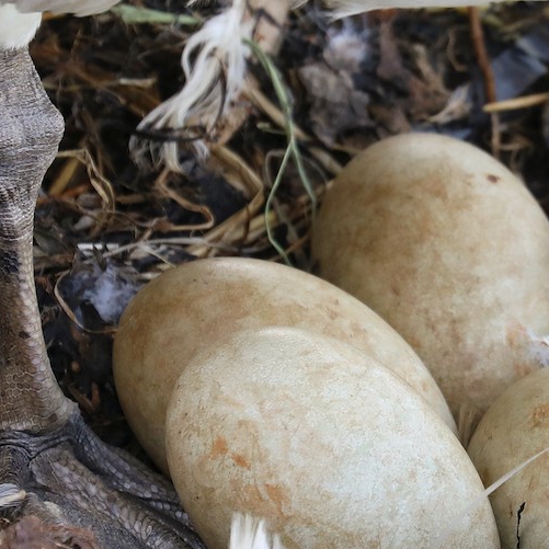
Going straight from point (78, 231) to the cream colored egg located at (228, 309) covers 13 cm.
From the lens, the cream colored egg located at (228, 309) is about 68 cm away.
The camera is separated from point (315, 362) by 63 cm.
